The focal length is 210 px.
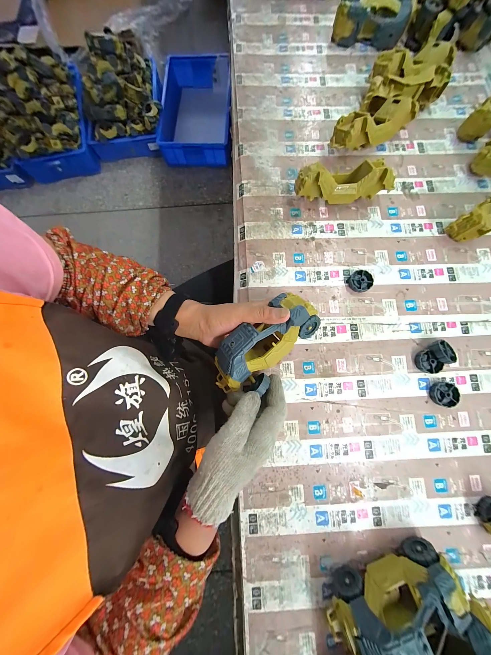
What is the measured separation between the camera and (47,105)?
110.0 cm

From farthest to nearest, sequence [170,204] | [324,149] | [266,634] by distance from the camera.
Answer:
1. [170,204]
2. [324,149]
3. [266,634]

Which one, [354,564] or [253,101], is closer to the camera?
[354,564]

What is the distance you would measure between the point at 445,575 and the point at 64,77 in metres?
2.351

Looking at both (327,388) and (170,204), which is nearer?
(327,388)

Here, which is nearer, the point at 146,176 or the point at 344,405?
the point at 344,405

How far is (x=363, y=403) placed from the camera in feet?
1.120

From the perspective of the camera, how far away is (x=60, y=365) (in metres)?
0.181

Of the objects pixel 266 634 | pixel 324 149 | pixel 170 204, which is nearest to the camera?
pixel 266 634

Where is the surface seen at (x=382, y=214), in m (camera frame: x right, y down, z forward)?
(0.267, -0.220, 0.401)

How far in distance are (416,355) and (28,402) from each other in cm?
49.1

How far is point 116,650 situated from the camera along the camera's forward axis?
205 mm

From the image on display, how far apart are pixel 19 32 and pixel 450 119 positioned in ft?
8.870

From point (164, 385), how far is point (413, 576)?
16.11 inches

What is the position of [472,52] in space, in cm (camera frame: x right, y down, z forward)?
(53.7, -65.1, 49.0)

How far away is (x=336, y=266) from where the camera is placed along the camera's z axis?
0.380 metres

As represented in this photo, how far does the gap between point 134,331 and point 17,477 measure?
0.210 m

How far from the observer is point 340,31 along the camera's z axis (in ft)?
1.543

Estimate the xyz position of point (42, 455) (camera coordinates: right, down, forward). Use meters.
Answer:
(-0.151, 0.095, 0.153)

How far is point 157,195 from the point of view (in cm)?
124.9

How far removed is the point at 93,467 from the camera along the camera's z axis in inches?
7.25

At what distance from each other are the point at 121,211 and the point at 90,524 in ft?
4.908

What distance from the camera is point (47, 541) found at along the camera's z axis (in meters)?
0.143
